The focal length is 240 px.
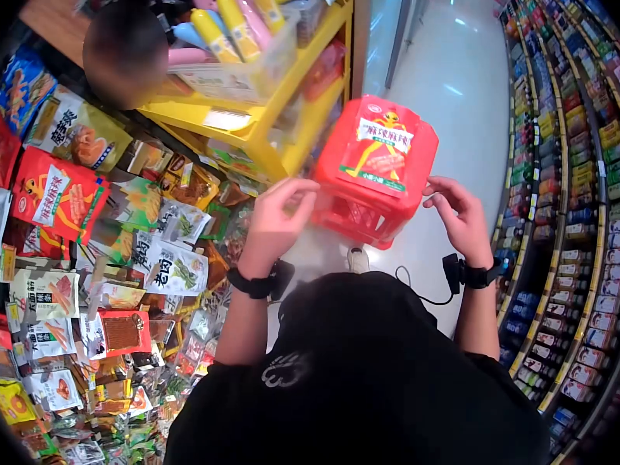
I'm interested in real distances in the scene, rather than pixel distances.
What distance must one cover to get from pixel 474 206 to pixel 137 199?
2.942 feet

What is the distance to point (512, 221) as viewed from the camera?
4.122ft

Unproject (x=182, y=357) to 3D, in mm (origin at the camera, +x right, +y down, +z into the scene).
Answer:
(-944, 925, 1396)

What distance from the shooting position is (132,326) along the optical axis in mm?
644

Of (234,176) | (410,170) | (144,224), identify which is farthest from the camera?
(234,176)

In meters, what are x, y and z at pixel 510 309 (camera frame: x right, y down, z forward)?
(1.161, 0.460, 0.959)

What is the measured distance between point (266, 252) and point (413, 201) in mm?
413

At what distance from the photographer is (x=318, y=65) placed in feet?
1.75

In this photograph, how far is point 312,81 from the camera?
57.8 centimetres

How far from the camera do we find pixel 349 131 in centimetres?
58.8

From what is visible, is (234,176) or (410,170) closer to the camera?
(410,170)

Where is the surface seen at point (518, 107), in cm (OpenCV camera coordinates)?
(204.0, -121.8, 139.5)

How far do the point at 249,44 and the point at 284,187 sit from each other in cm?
24.2

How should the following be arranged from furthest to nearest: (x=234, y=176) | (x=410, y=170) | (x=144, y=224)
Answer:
(x=234, y=176) > (x=144, y=224) > (x=410, y=170)

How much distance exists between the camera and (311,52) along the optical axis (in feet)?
1.22

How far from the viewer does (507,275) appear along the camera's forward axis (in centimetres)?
114.7

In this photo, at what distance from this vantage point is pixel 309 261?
1.60 metres

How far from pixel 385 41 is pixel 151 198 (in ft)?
5.10

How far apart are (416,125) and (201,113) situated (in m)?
0.54

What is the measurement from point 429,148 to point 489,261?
38.5cm

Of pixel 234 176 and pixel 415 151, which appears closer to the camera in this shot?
pixel 415 151

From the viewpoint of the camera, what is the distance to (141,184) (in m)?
0.65
